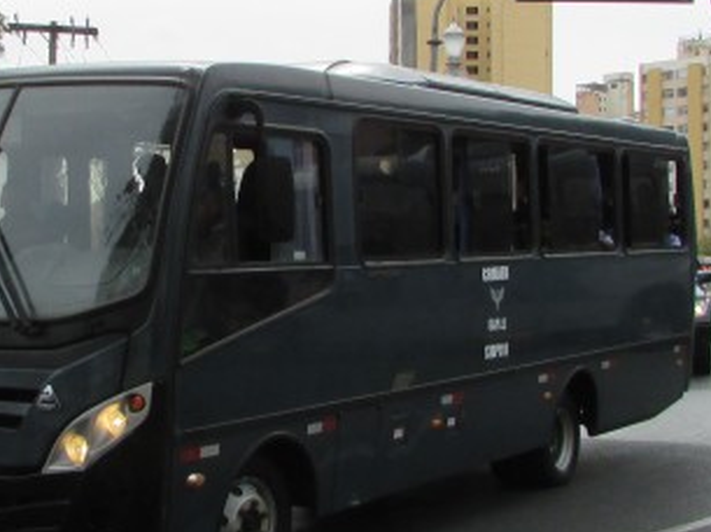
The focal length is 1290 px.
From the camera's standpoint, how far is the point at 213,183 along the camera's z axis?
642 cm

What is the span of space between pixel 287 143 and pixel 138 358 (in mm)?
1717

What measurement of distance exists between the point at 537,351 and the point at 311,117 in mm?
3299

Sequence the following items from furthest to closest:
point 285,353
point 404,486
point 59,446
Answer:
1. point 404,486
2. point 285,353
3. point 59,446

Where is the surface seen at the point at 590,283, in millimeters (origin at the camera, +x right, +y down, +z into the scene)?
(1874, 138, 10543)

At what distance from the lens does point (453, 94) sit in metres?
9.02

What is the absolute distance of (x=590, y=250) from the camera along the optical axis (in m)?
10.6

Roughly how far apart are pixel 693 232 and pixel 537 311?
3560 mm

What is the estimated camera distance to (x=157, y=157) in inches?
245

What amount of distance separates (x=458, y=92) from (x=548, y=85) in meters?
19.0

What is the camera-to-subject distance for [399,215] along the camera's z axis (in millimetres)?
8107

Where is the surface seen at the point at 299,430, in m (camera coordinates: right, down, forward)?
(-0.31, 0.89, 7.03)

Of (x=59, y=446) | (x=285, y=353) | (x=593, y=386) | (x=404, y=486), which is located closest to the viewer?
(x=59, y=446)

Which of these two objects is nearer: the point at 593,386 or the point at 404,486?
the point at 404,486

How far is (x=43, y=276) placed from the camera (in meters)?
6.07

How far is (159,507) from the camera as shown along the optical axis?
5941 millimetres

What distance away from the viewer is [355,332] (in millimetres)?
7543

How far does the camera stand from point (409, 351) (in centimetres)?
810

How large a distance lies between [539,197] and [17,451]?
518 cm

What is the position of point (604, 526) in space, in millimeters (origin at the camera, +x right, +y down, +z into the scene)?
(1679, 1760, 8964)

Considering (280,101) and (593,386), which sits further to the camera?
(593,386)

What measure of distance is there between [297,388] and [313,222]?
3.11 ft
